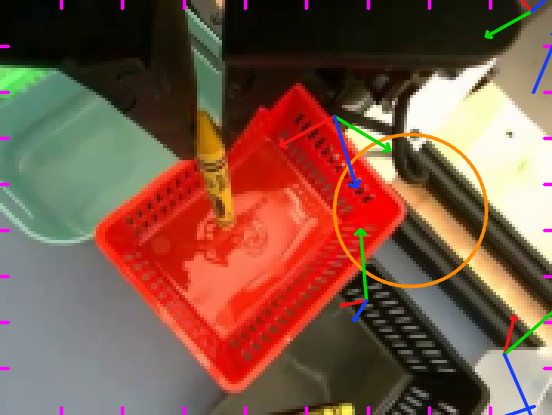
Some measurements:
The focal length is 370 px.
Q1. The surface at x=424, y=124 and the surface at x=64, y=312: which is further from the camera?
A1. surface at x=424, y=124

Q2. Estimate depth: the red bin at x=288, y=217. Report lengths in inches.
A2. 10.8

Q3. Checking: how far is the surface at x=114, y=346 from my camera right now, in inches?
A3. 9.1

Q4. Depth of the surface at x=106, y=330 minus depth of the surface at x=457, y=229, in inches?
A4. -3.0

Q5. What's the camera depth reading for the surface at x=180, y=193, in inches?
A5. 9.2

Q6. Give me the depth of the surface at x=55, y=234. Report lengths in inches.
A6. 8.4

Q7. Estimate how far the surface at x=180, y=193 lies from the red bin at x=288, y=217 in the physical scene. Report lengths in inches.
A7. 3.2

